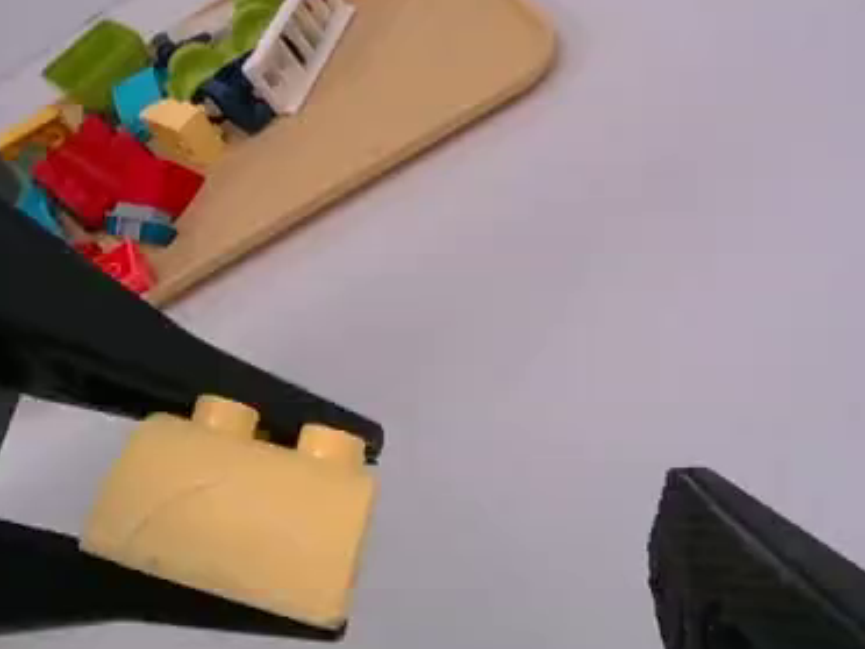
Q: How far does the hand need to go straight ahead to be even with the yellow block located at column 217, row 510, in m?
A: 0.018 metres
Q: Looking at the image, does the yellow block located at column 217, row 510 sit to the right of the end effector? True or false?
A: false
